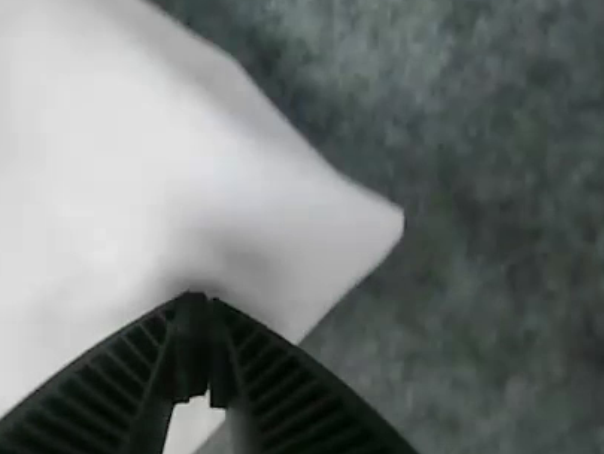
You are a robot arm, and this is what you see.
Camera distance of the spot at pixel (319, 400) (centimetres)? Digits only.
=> 10.2
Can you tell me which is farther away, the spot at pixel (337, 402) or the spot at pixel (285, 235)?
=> spot at pixel (285, 235)
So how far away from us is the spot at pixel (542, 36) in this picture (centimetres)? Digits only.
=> 12.9
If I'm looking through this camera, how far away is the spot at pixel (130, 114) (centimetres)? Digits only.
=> 12.2
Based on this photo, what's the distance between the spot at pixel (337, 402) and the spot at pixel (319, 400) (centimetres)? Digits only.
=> 0.3
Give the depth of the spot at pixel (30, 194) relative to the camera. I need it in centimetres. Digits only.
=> 12.3
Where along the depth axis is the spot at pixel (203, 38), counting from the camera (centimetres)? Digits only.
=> 12.0
